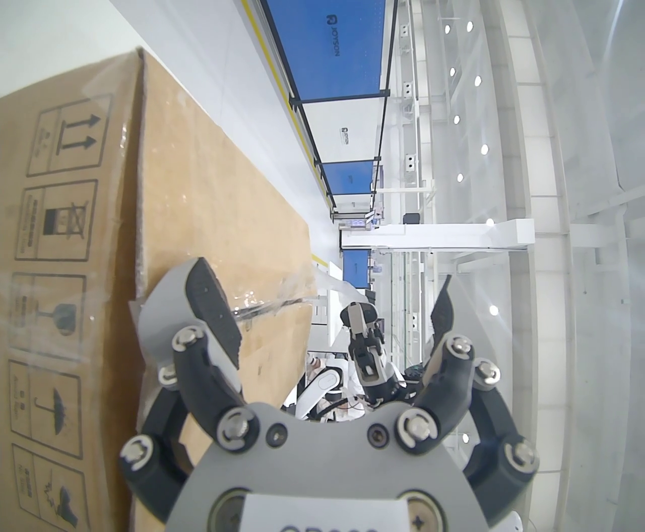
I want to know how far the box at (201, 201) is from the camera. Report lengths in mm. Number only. 127
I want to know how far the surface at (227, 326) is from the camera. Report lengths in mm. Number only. 100
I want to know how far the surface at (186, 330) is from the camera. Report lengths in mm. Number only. 80
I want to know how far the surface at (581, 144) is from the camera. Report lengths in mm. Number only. 3505
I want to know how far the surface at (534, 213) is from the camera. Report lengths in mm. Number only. 4043
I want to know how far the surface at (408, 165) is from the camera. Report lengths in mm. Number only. 5872
